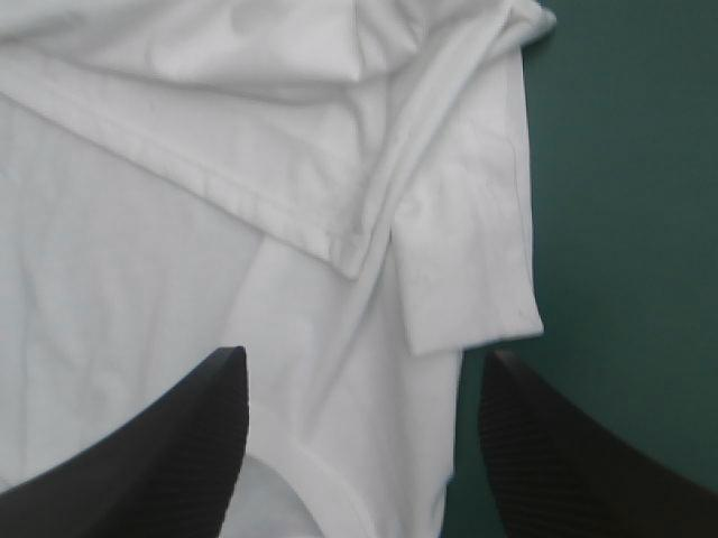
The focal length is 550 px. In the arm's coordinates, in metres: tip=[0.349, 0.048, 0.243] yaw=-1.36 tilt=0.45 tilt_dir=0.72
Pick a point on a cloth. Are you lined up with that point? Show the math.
Cloth: at (342, 235)
Where the gripper would land: (430, 320)
Offset right in the image: about -0.047 m
Offset up in the image: about 0.041 m
Image right, in the arm's axes = (cos(yaw), sin(yaw)) = (cos(-1.36), sin(-1.36)) = (0.209, -0.978)
Image up, in the arm's axes = (-sin(yaw), cos(yaw)) = (0.978, 0.209)
Move = offset right * image right + offset up * image up = -0.047 * (0.209, -0.978) + 0.041 * (0.978, 0.209) = (0.030, 0.055) m
Target = tip + move = (0.349, 0.048) + (0.030, 0.055) = (0.379, 0.103) m
Distance to move = sqrt(0.030^2 + 0.055^2) = 0.063 m
Lined up (within 0.02 m)? 0.063 >= 0.02, so no
